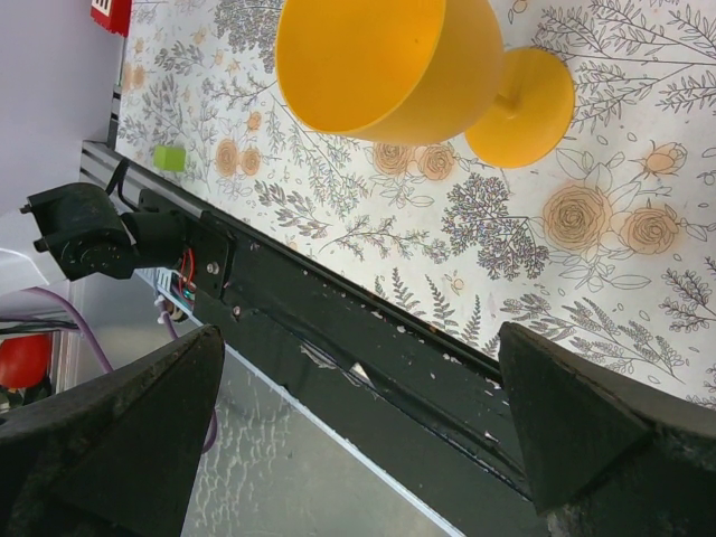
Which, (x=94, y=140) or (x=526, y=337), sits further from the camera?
(x=94, y=140)

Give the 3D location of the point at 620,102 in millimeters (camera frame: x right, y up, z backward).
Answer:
(150, 95, -274)

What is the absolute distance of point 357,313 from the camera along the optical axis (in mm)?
409

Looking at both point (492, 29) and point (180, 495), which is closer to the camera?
point (180, 495)

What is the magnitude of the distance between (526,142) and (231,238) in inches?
12.50

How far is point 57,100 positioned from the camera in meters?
0.691

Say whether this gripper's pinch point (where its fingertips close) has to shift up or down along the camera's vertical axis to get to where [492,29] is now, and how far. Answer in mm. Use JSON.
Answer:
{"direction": "up", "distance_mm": 118}

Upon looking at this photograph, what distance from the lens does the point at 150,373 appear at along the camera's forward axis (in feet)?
0.338

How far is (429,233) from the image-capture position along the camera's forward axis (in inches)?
14.19

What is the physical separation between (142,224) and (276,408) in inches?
9.43

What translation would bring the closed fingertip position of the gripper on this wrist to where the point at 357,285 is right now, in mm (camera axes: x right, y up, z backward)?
(-1, 5, -264)

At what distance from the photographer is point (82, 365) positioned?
2.635ft

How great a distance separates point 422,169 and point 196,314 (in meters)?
0.334

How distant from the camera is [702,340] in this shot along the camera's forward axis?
25.6 cm

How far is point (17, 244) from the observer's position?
42.9cm

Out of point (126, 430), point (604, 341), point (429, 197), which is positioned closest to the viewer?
point (126, 430)

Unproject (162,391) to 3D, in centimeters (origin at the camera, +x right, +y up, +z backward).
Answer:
(-4.2, -2.7, -10.5)

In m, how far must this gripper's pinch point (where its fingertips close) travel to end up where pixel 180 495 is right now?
0.065

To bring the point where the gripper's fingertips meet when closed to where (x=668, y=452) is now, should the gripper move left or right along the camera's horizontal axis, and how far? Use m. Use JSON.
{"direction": "right", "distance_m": 0.043}

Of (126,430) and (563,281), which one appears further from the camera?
(563,281)

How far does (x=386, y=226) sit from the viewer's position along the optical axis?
0.385m

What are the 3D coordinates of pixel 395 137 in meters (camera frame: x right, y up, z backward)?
(0.016, 0.054, -0.200)

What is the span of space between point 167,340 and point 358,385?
1.046 ft

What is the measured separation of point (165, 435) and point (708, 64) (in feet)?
0.988

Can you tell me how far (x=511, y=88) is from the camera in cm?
31.1

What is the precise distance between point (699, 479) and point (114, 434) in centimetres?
9.1

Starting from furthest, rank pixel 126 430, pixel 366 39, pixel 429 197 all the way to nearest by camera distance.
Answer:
1. pixel 429 197
2. pixel 366 39
3. pixel 126 430
